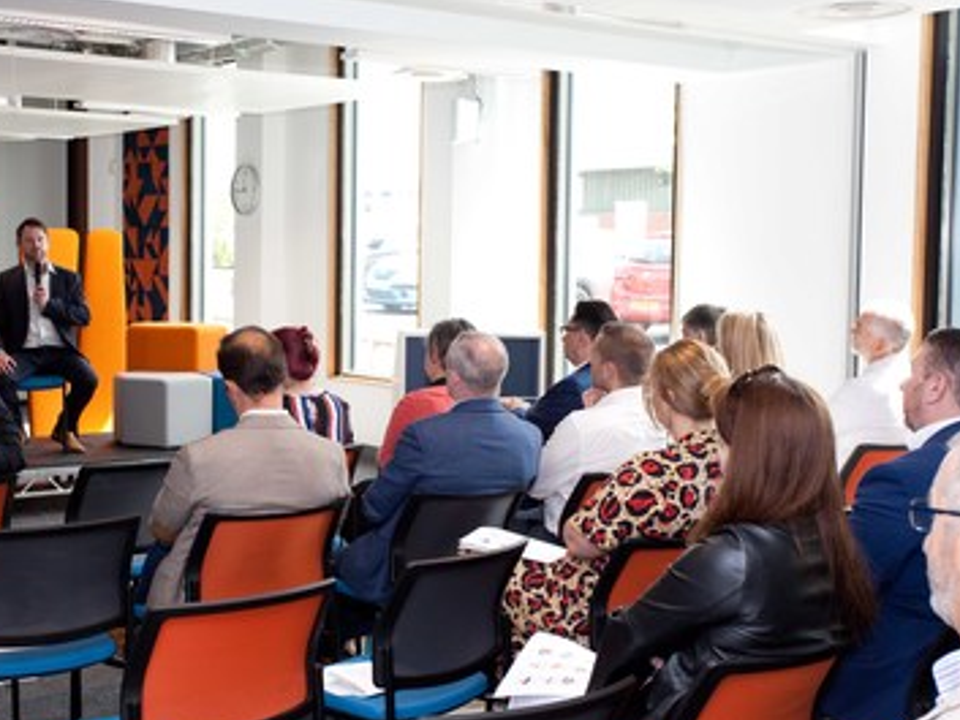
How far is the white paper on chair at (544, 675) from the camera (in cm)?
285.5
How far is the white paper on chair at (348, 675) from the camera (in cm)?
341.7
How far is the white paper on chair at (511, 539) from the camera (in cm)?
350.8
